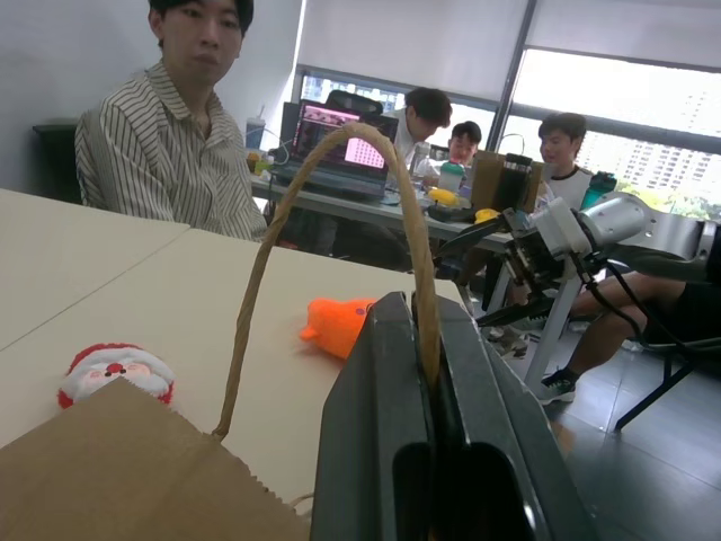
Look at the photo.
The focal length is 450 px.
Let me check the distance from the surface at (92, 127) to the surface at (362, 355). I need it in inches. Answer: roughly 36.3 in
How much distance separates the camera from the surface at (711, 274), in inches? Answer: roughly 15.4 in
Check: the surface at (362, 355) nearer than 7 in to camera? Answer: yes
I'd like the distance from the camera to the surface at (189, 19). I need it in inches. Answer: roughly 32.1 in
